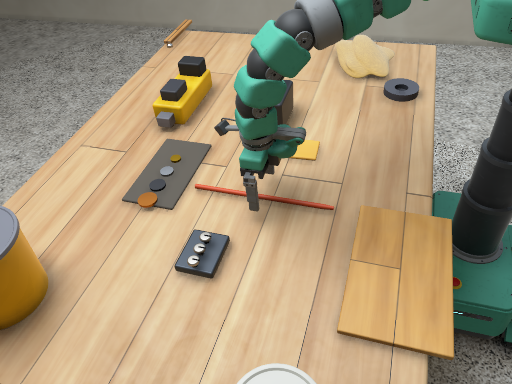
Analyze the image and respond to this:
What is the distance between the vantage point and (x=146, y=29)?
3.713 m

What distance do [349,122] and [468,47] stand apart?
2421 millimetres

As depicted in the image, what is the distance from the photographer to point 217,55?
59.26 inches

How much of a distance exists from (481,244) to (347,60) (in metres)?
0.733

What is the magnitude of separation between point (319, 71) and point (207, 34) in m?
0.516

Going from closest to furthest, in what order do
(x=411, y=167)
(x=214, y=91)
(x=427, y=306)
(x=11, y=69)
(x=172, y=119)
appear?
(x=427, y=306), (x=411, y=167), (x=172, y=119), (x=214, y=91), (x=11, y=69)

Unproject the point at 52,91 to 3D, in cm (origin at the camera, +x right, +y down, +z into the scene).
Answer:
(-141.9, -70.1, 302.9)

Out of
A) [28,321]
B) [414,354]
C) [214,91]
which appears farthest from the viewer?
[214,91]

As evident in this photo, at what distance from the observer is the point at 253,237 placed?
0.887m

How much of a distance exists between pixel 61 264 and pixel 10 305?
0.138m

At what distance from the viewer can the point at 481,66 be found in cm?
285.4

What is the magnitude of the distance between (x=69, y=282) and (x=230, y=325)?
33.3 cm

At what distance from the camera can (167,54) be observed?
1.540 m

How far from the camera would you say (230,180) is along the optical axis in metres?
1.021

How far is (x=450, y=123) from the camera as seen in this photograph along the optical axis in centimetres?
242.3

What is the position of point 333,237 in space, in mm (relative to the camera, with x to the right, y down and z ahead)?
(155, 91, 872)

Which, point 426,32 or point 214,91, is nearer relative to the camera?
point 214,91

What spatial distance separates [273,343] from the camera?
716 mm

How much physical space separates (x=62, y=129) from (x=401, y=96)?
85.21 inches

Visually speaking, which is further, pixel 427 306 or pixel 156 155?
pixel 156 155

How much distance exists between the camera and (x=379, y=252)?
0.821 m

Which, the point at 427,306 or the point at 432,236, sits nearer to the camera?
the point at 427,306

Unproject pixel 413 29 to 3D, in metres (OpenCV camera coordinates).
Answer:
(1.131, -1.166, 3.119)
